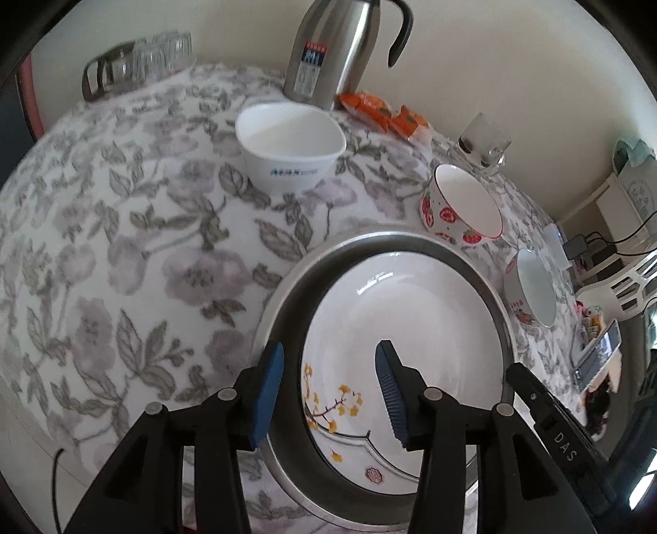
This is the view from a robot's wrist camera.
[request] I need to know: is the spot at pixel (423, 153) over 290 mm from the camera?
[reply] Yes
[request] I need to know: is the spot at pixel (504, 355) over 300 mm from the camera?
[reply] No
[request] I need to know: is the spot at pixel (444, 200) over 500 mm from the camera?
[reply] No
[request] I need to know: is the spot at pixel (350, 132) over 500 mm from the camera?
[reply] No
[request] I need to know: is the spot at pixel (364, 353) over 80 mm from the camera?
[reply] Yes
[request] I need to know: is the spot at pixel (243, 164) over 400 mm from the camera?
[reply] No
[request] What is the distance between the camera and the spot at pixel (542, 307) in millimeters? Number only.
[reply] 271
